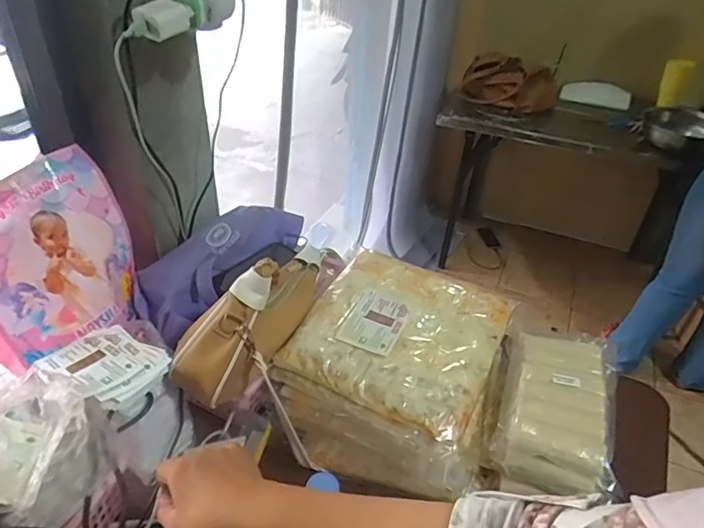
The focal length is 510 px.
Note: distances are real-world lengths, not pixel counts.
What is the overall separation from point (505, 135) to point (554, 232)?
970 millimetres

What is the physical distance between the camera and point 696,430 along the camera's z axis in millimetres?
1608

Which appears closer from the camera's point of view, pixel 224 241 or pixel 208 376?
pixel 208 376

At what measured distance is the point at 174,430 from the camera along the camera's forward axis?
651 millimetres

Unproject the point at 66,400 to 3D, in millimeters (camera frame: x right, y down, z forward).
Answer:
(-294, 140, 527)

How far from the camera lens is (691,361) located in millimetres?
1740

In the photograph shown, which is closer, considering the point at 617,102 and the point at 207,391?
the point at 207,391

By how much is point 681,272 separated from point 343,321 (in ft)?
4.44

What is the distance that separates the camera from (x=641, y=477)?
2.406 ft

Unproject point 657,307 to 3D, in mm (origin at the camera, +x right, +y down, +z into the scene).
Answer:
(999, 143, 1673)

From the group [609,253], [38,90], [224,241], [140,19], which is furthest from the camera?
[609,253]

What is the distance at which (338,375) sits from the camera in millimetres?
622

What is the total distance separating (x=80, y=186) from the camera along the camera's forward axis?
2.075ft

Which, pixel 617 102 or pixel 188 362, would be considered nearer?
pixel 188 362

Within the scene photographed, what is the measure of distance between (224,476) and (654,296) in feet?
5.40

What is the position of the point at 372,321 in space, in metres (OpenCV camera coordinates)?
(0.028, 0.078, 0.688)

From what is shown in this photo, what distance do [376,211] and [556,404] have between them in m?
1.56

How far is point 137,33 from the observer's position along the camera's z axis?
1.797 ft

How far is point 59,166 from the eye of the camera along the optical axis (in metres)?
0.62

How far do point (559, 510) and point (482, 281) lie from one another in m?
1.97

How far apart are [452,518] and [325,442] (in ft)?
1.01

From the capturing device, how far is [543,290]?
2.24m

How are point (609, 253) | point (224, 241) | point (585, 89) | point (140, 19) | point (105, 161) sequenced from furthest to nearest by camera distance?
1. point (609, 253)
2. point (585, 89)
3. point (224, 241)
4. point (105, 161)
5. point (140, 19)
